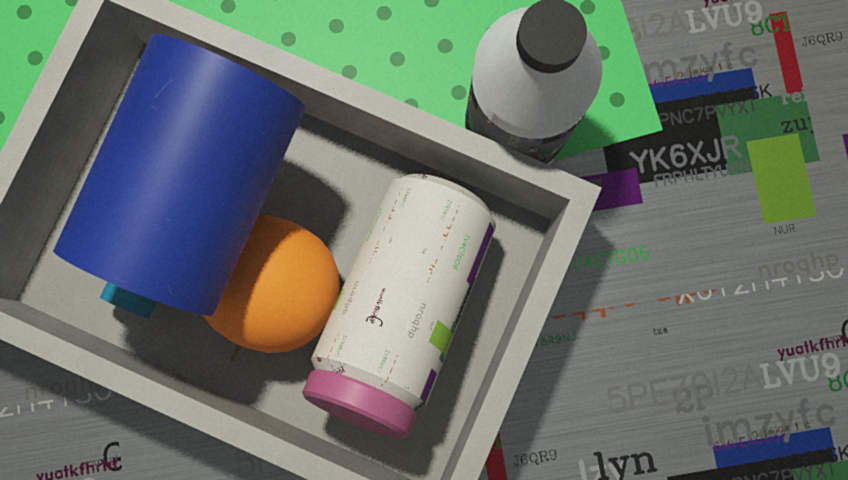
Estimate the camera's range to the jar at (400, 305). Use inches. 18.6 inches
Looking at this photo, what's the depth of the bottle at (534, 79) (inches)? 16.7 inches
distance from camera to the spot at (179, 219) (inches)? 16.1 inches
Range to the spot at (221, 363) (inches)? 21.6 inches
Of the mug at (180, 176) and the spot at (846, 61), which is a longer way from the camera? The spot at (846, 61)
Answer this for the image: the spot at (763, 457) closer to the camera than the spot at (173, 110)? Nope
distance from camera to the spot at (585, 452) (inches)? 21.5 inches
The spot at (455, 158) — depth (inches)? 20.1 inches
